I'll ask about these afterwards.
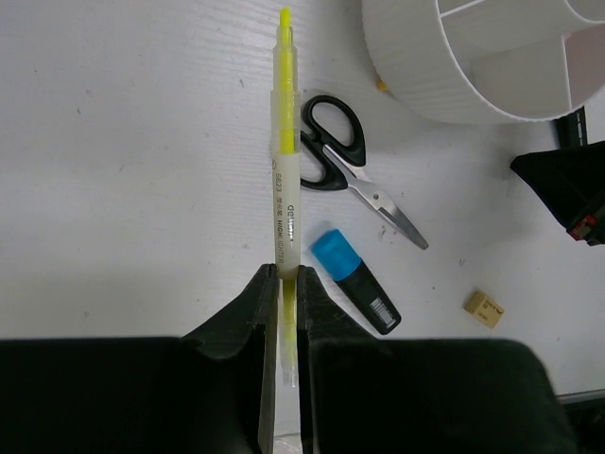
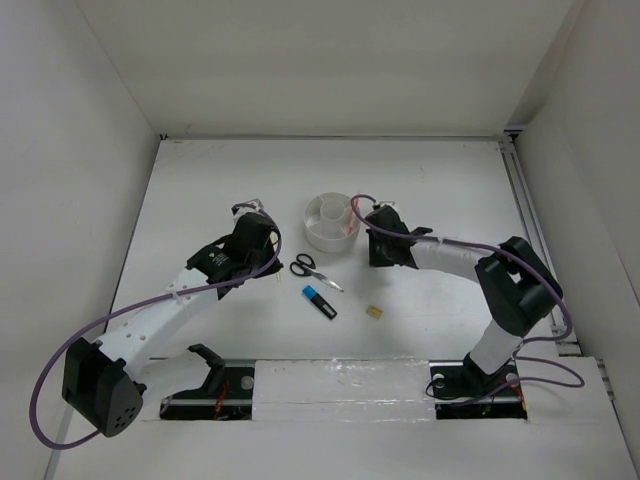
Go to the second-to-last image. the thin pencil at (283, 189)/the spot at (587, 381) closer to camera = thin pencil at (283, 189)
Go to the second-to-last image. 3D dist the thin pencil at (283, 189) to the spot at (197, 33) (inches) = 5.9
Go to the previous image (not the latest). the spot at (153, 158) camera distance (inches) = 9.2
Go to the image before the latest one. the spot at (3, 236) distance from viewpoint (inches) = 8.5
